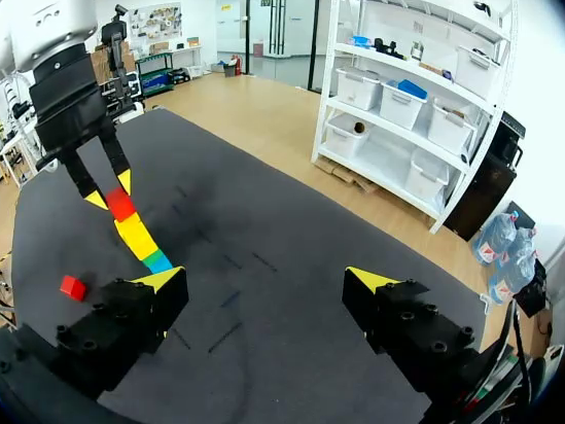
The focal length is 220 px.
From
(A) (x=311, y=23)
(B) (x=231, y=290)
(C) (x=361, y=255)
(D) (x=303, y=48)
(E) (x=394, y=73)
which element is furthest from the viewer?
(D) (x=303, y=48)

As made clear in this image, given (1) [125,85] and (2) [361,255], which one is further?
(1) [125,85]

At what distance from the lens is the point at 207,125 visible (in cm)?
198.6

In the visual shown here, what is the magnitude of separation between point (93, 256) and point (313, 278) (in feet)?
1.23

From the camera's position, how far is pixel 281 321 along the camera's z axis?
25.4cm

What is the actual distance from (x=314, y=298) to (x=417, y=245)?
1.20 meters

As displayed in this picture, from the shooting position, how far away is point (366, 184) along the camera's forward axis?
1.47 metres

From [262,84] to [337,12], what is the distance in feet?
7.74

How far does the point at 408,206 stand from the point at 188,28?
4008 mm

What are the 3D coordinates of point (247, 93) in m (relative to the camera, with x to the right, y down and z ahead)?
(-0.478, -1.645, 2.676)

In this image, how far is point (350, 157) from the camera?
146.4 centimetres

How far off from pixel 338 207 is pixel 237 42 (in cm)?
391.3

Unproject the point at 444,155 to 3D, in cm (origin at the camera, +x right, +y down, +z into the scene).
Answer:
(93.9, -30.0, 97.4)

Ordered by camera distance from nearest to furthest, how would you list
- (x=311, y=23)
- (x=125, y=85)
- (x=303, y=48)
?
1. (x=125, y=85)
2. (x=311, y=23)
3. (x=303, y=48)

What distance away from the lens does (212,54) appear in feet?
10.08

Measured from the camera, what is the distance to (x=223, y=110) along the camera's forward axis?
2.23m

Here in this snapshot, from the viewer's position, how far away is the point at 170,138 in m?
0.53

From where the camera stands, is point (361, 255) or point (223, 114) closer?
point (361, 255)

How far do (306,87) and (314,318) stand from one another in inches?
131.52

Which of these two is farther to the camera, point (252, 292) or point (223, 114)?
point (223, 114)

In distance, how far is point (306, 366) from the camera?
21.3cm

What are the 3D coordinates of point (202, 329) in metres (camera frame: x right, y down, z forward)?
(-0.099, 0.152, 0.234)

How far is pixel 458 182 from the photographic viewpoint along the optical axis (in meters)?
1.03
